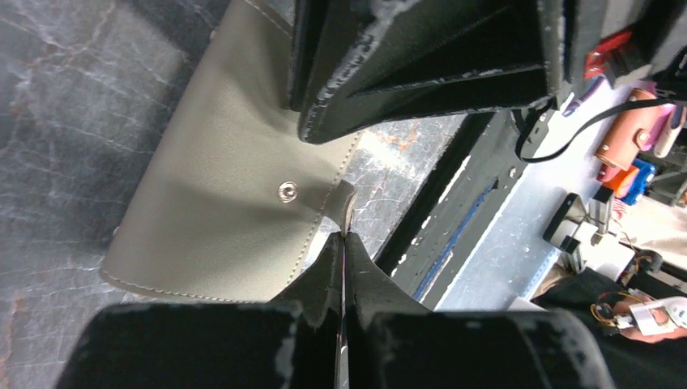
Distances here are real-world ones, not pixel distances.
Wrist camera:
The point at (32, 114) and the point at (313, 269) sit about 88 mm from each other.
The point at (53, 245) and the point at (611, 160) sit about 631 mm from each other.
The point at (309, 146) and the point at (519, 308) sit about 572 mm from each other.
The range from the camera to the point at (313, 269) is 101 mm.
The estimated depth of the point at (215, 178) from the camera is 122 mm.
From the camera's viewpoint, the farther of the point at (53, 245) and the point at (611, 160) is the point at (611, 160).
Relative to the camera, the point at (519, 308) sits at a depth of 582 mm.
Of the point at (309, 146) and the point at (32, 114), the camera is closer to the point at (32, 114).
